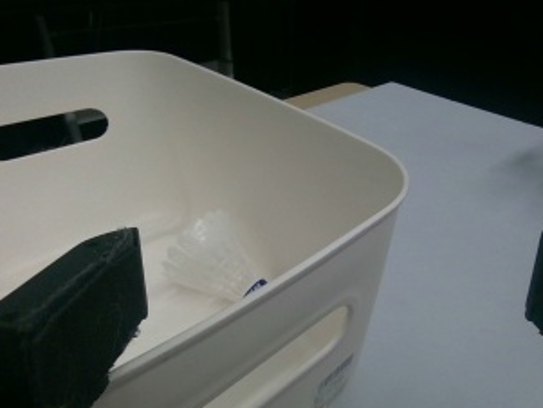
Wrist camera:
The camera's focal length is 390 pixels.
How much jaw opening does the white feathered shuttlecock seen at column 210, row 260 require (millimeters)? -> Approximately 57 mm.
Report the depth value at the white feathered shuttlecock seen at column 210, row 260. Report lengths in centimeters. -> Approximately 27.3 cm.
